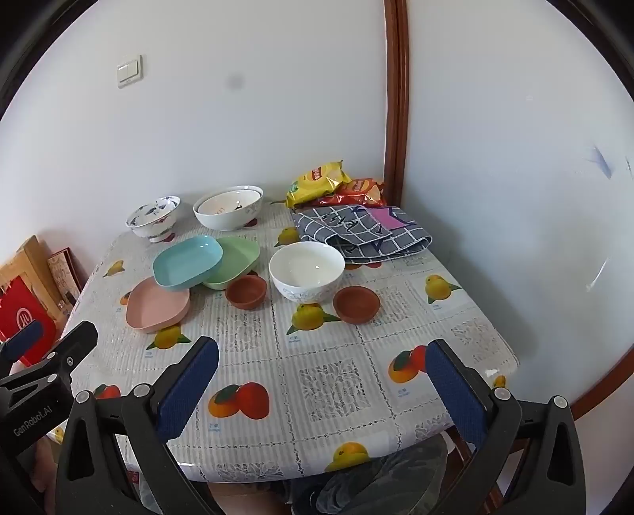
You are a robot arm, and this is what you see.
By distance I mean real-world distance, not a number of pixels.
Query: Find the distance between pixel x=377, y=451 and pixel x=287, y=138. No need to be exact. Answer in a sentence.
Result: The real-world distance between pixel x=377, y=451 and pixel x=287, y=138 is approximately 76 cm.
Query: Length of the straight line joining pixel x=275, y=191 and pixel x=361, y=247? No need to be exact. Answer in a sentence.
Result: The distance of pixel x=275, y=191 from pixel x=361, y=247 is about 40 cm.
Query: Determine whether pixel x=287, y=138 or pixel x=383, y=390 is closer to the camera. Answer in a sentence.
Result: Comparing how far pixel x=287, y=138 and pixel x=383, y=390 are from the camera, the nearer is pixel x=383, y=390.
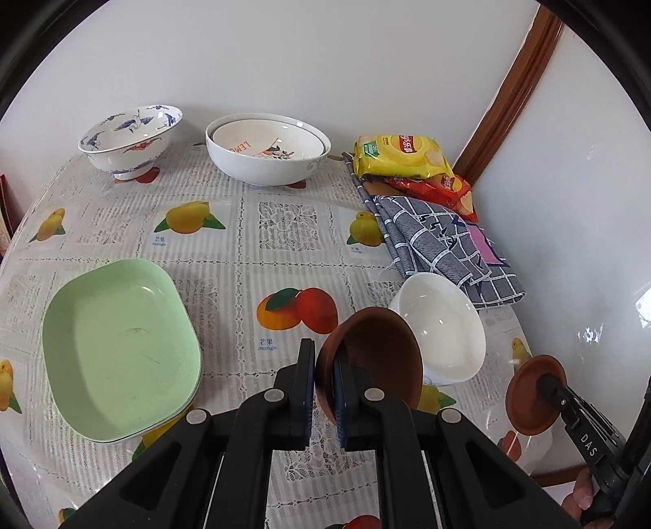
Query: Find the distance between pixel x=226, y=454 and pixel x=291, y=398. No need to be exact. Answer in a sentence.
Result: The real-world distance between pixel x=226, y=454 and pixel x=291, y=398 is approximately 3 cm.
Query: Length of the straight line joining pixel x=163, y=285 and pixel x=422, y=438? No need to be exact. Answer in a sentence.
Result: The distance of pixel x=163, y=285 from pixel x=422, y=438 is about 21 cm.
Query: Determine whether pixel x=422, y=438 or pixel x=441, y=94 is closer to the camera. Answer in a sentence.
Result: Comparing how far pixel x=422, y=438 and pixel x=441, y=94 are from the camera, the nearer is pixel x=422, y=438.
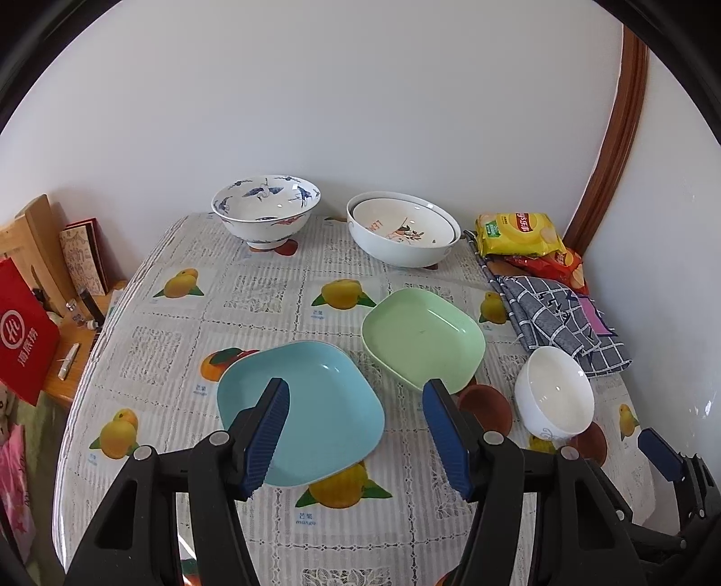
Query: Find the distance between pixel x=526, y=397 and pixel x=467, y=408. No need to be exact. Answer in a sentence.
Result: The real-world distance between pixel x=526, y=397 and pixel x=467, y=408 is approximately 7 cm.
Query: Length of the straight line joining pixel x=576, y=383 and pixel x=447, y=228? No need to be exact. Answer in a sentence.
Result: The distance of pixel x=576, y=383 from pixel x=447, y=228 is about 33 cm.
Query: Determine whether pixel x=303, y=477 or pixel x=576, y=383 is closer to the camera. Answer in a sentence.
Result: Comparing how far pixel x=303, y=477 and pixel x=576, y=383 are from the camera, the nearer is pixel x=303, y=477.
